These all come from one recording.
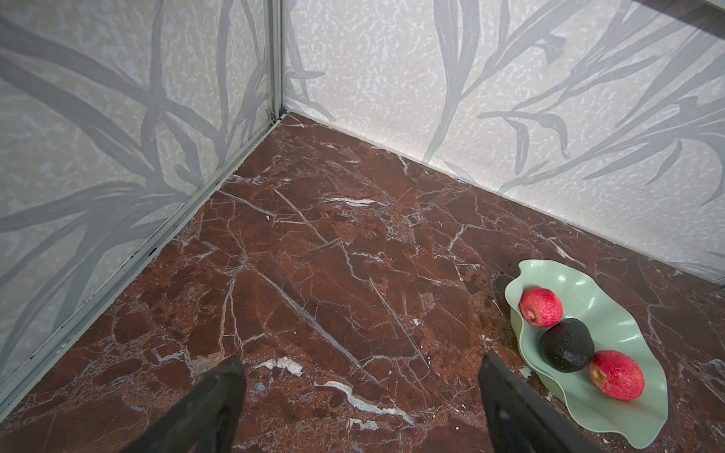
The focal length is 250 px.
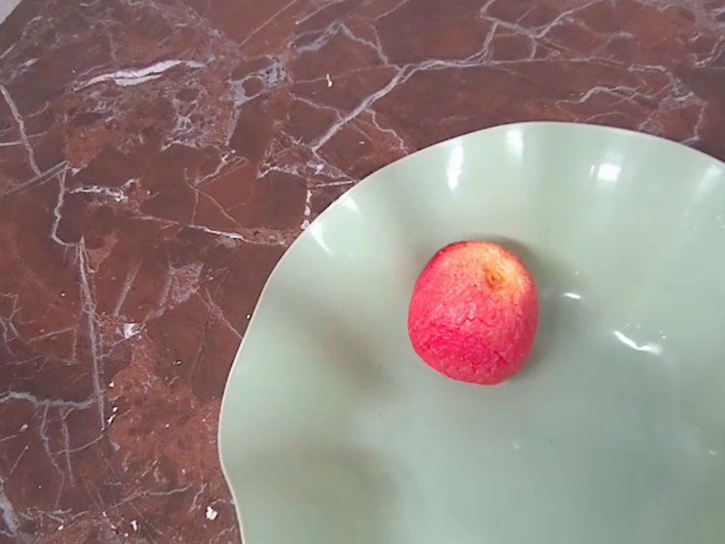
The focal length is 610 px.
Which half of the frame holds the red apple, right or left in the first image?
right
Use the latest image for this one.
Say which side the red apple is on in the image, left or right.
right
